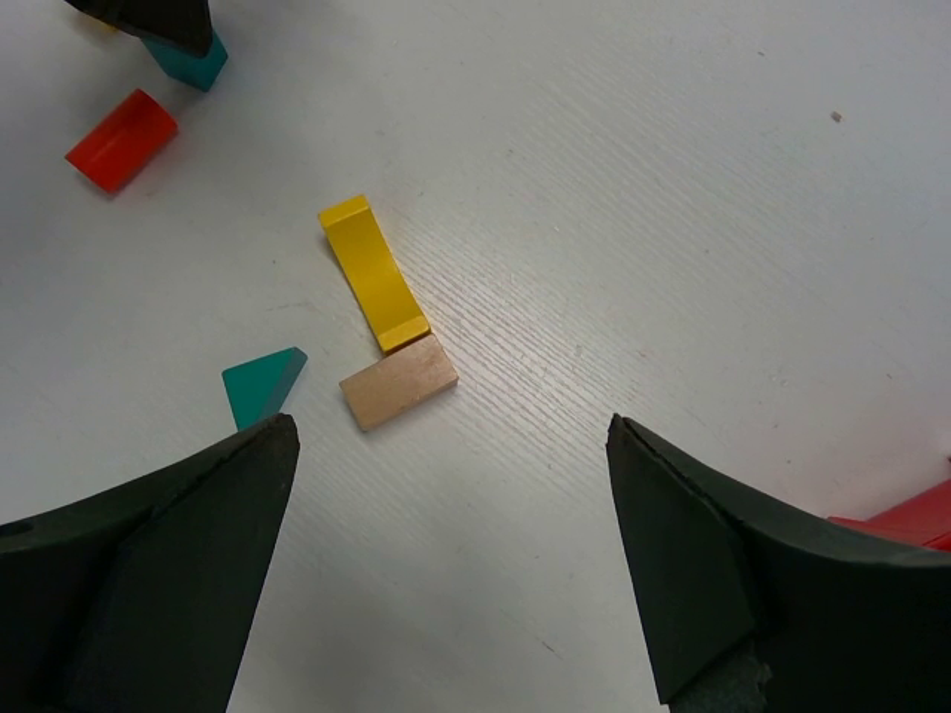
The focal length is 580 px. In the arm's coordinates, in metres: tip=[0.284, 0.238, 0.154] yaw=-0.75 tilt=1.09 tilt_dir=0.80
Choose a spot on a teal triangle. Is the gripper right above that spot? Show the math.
Teal triangle: pixel (259, 385)
Spot straight below the gripper: (450, 456)
Offset right in the picture: about -0.087 m
Offset up in the picture: about 0.029 m
Picture right, in the arm's axes = (cos(yaw), sin(yaw)) = (cos(-0.75), sin(-0.75)) = (0.732, -0.682)
Picture up, in the arm's axes = (-sin(yaw), cos(yaw)) = (0.682, 0.732)
Move = offset right * picture right + offset up * picture up = -0.087 * (0.732, -0.682) + 0.029 * (0.682, 0.732) = (-0.044, 0.081) m
Target = tip + move = (0.284, 0.238) + (-0.044, 0.081) = (0.240, 0.319) m
Length of the move = sqrt((-0.044)^2 + 0.081^2) = 0.092 m
Lined up (within 0.02 m)? 0.092 >= 0.02, so no
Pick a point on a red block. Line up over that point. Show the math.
Red block: pixel (137, 127)
Spot straight below the gripper: (450, 456)
Offset right in the picture: about -0.158 m
Offset up in the picture: about 0.158 m
Picture right, in the arm's axes = (cos(yaw), sin(yaw)) = (cos(-0.75), sin(-0.75)) = (0.732, -0.682)
Picture up, in the arm's axes = (-sin(yaw), cos(yaw)) = (0.682, 0.732)
Move = offset right * picture right + offset up * picture up = -0.158 * (0.732, -0.682) + 0.158 * (0.682, 0.732) = (-0.008, 0.223) m
Target = tip + move = (0.284, 0.238) + (-0.008, 0.223) = (0.276, 0.461) m
Length of the move = sqrt((-0.008)^2 + 0.223^2) = 0.223 m
Lined up already (within 0.02 m)? 0.223 >= 0.02, so no
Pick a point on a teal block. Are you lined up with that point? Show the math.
Teal block: pixel (193, 70)
Spot straight below the gripper: (450, 456)
Offset right in the picture: about -0.135 m
Offset up in the picture: about 0.192 m
Picture right, in the arm's axes = (cos(yaw), sin(yaw)) = (cos(-0.75), sin(-0.75)) = (0.732, -0.682)
Picture up, in the arm's axes = (-sin(yaw), cos(yaw)) = (0.682, 0.732)
Move = offset right * picture right + offset up * picture up = -0.135 * (0.732, -0.682) + 0.192 * (0.682, 0.732) = (0.032, 0.233) m
Target = tip + move = (0.284, 0.238) + (0.032, 0.233) = (0.316, 0.471) m
Length of the move = sqrt(0.032^2 + 0.233^2) = 0.235 m
Lined up (within 0.02 m)? 0.235 >= 0.02, so no
